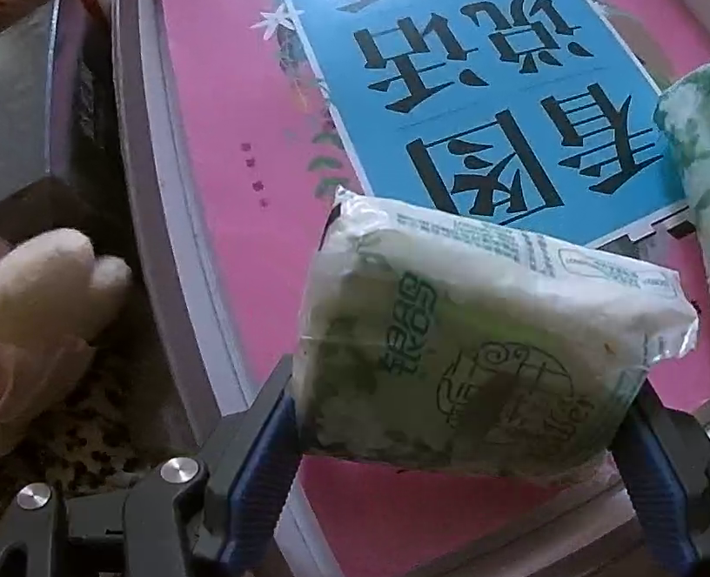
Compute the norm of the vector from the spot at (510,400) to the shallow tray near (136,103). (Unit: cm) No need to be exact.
13 cm.
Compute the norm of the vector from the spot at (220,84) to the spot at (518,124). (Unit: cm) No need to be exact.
10 cm.
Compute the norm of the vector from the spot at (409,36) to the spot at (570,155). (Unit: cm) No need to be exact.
7 cm.
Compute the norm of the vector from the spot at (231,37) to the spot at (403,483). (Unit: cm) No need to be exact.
16 cm.
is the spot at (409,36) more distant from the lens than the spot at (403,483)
Yes.
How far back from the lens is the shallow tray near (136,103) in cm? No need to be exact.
14 cm.
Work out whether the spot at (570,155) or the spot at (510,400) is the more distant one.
The spot at (570,155).
